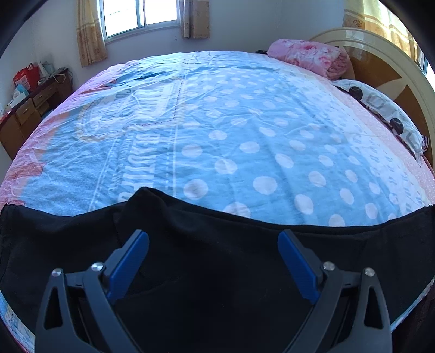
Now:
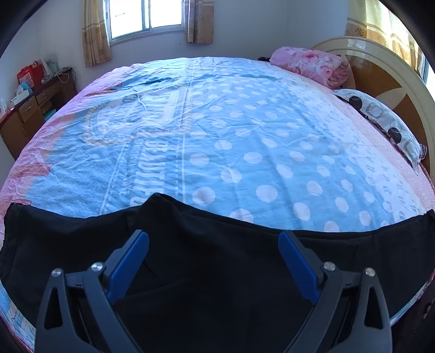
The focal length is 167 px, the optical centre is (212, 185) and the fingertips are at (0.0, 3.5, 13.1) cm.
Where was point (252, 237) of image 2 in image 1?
[249, 233]
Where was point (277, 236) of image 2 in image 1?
[277, 235]
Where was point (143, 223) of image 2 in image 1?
[130, 219]
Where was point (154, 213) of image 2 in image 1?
[140, 208]
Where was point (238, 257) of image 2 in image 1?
[233, 257]
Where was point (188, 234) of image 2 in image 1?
[176, 231]
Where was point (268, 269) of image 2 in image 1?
[268, 269]
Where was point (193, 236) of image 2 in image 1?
[182, 234]
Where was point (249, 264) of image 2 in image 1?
[246, 264]
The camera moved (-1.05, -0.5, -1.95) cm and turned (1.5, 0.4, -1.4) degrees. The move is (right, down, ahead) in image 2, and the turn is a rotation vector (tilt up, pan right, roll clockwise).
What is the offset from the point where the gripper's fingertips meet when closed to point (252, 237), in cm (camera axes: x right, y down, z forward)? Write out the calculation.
In image 1: (249, 233)
Lens distortion: small
Corrected for the turn = (249, 233) rotated by (-1.5, -0.4, 1.4) degrees = (247, 239)
Shift in x = 247 − 252 = -5 px, too small to triangulate
Estimated depth ≈ 18.0 cm
Right of the camera ≈ 4.5 cm
Down from the camera ≈ 5.9 cm
Offset = (right, down, depth) − fingertips = (4.5, 5.9, 18.0) − (0.0, 3.5, 13.1) = (4.5, 2.4, 4.9) cm
Is that point where the fingertips would close? no
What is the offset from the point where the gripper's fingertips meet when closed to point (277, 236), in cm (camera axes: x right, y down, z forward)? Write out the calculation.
In image 1: (277, 235)
Lens distortion: small
Corrected for the turn = (277, 235) rotated by (-1.5, -0.4, 1.4) degrees = (275, 241)
Shift in y = 241 − 236 = 5 px, too small to triangulate
Estimated depth ≈ 17.7 cm
Right of the camera ≈ 7.6 cm
Down from the camera ≈ 6.0 cm
Offset = (right, down, depth) − fingertips = (7.6, 6.0, 17.7) − (0.0, 3.5, 13.1) = (7.6, 2.5, 4.6) cm
Is that point where the fingertips would close? no
